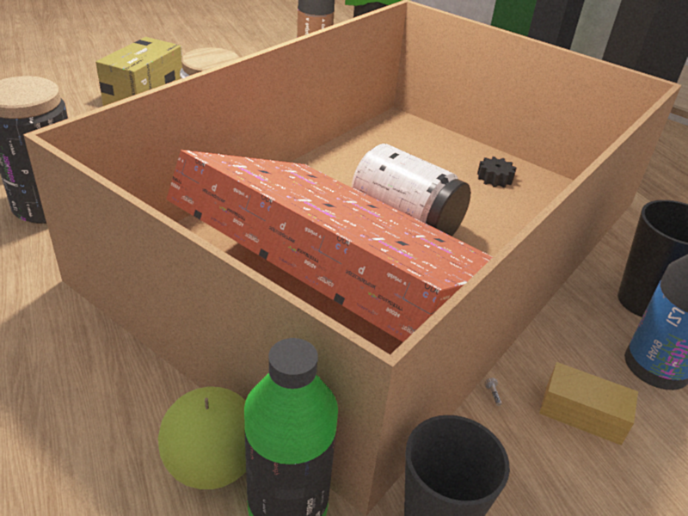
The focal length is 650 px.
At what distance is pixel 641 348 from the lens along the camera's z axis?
2.025ft

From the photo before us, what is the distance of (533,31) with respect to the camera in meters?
2.189

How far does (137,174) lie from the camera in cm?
68.4

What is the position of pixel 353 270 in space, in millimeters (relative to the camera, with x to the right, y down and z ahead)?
(7, 10, 529)

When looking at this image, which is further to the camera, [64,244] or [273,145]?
[273,145]

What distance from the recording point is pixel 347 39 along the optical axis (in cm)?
87.2

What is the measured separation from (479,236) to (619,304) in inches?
6.92

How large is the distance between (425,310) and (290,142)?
17.48 inches

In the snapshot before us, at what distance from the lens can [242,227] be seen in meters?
0.588

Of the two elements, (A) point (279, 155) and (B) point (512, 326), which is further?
(A) point (279, 155)

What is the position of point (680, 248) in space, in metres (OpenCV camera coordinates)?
(0.326, -0.009, 0.626)

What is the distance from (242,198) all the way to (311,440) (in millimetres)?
258

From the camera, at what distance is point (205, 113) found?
2.377 feet

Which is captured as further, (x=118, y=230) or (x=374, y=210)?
(x=374, y=210)

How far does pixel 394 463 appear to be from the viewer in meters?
0.493

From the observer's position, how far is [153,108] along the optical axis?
0.663 m

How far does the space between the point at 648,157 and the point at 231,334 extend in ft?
1.972
